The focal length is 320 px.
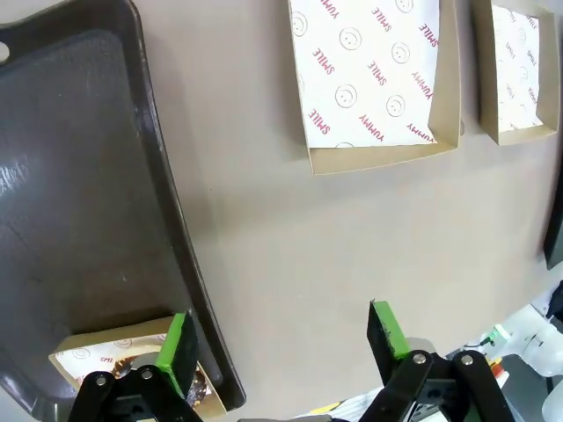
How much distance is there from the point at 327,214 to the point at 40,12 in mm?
257

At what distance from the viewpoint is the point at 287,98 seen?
211 millimetres

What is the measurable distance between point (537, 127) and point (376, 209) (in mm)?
247

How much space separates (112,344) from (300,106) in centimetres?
24.1

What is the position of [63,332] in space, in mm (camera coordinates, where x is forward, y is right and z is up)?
(235, -203, -110)

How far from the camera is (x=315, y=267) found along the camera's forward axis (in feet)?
0.90

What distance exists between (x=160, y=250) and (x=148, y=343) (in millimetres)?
81

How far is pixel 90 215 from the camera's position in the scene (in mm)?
203

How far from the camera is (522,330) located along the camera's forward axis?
574 mm

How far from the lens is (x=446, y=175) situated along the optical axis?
27.3 cm

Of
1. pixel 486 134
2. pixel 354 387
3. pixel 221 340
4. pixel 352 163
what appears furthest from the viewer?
pixel 354 387

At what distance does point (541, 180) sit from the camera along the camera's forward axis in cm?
32.3

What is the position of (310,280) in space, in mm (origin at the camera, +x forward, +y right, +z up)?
(279, 27, -59)

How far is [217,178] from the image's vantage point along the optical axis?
0.728 feet

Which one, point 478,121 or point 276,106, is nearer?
point 276,106

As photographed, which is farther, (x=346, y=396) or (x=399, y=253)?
(x=346, y=396)

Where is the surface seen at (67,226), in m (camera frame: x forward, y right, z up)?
(0.201, -0.159, -0.008)

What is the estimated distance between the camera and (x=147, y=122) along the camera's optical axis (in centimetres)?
18.9

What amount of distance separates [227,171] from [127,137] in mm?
75

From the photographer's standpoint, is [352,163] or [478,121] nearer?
[352,163]

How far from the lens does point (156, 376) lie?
0.290 feet

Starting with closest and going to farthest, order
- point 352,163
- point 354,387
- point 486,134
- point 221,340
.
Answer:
point 352,163 < point 221,340 < point 486,134 < point 354,387

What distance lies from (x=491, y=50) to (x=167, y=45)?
26.0 cm
